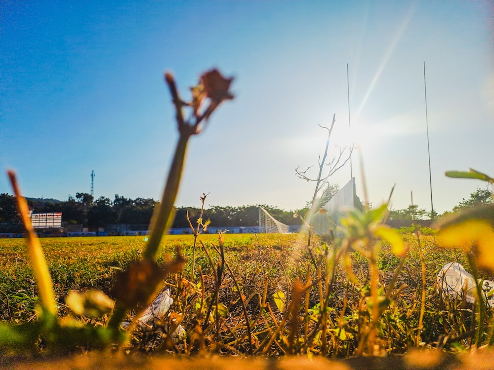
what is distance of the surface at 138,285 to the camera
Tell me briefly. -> That's 132 millimetres.
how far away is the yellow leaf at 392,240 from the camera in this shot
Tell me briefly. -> About 139 millimetres from the camera.
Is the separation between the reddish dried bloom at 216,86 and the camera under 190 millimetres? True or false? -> true
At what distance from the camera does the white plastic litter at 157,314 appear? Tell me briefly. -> 302 millimetres or so.
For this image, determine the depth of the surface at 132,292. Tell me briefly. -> Roughly 134 millimetres from the viewpoint.
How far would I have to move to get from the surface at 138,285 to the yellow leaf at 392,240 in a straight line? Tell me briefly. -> About 94 millimetres.
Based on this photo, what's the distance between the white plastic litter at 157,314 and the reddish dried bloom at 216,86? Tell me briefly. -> roughly 233 millimetres
